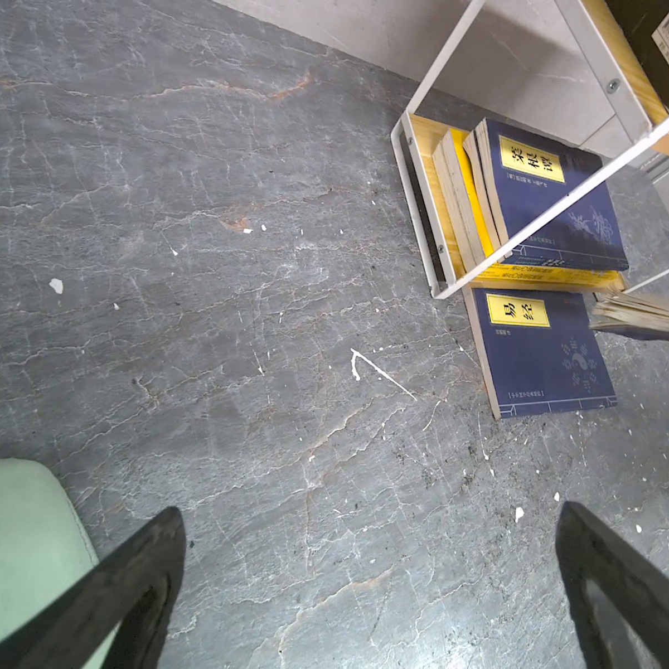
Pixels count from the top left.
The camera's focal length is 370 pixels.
Is the blue book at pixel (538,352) closer to the image's left edge than to its right edge?
Answer: no
To centre the blue book in a zoomed-in view, which direction should the view window pan, left or right?
Answer: right
